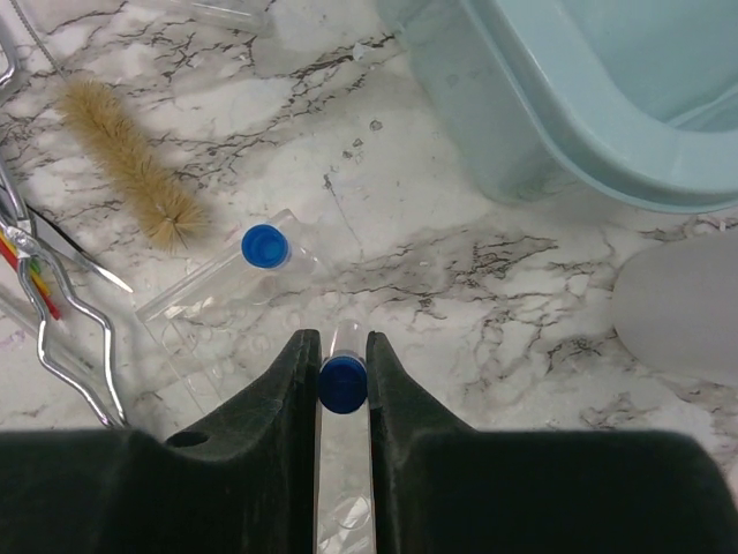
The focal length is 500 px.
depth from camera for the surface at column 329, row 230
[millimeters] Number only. 234
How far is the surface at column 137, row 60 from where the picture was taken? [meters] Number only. 0.239
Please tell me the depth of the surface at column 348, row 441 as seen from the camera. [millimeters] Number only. 229
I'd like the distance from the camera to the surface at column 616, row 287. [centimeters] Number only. 22.9
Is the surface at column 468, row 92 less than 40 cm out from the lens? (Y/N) Y
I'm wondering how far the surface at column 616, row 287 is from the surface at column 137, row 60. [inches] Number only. 9.8
